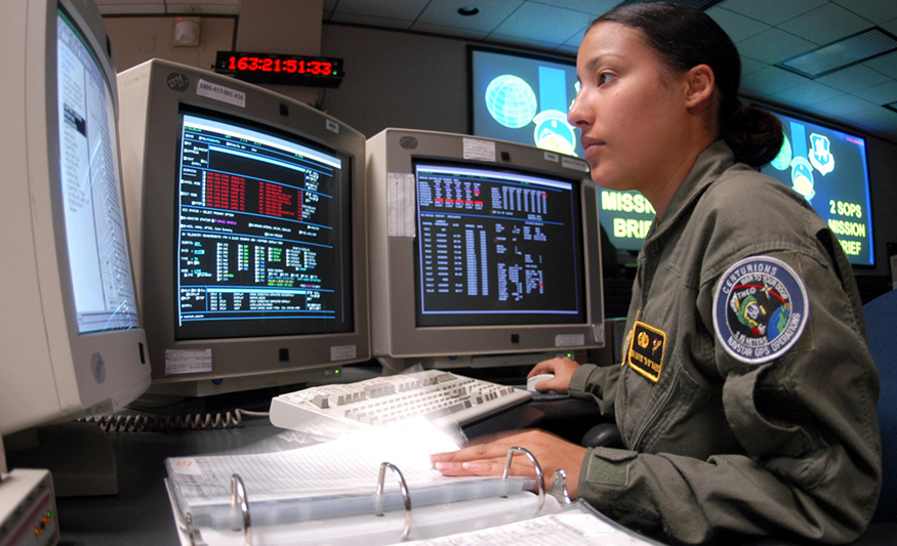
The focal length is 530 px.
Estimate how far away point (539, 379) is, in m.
1.103
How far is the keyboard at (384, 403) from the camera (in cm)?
78.9
